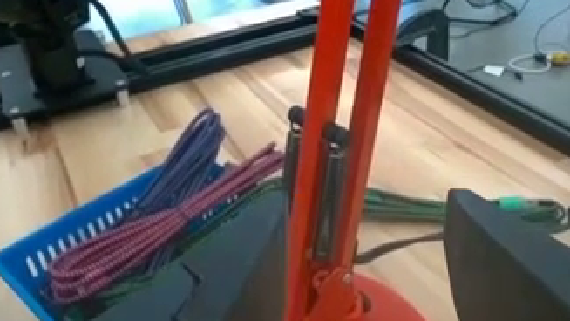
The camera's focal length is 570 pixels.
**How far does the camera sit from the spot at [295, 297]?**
10.7 in

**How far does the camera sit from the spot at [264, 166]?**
15.0 in

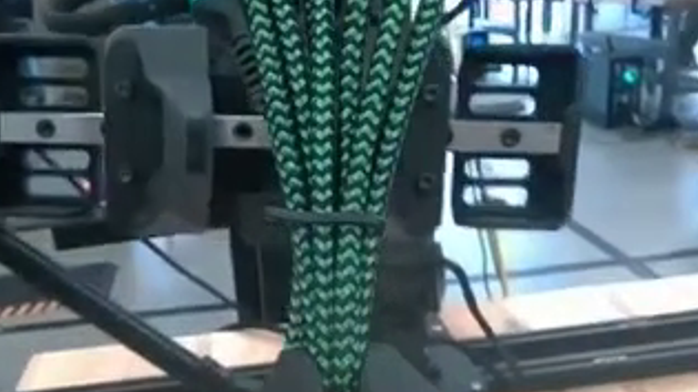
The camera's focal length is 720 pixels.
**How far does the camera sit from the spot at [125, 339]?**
22.3 in

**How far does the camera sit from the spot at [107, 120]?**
8.0 in

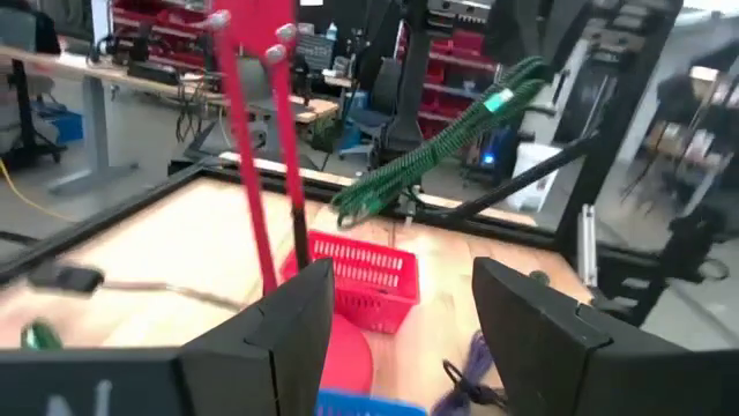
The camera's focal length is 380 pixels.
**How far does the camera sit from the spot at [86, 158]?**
110.1 in

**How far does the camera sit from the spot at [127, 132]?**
139.0 in

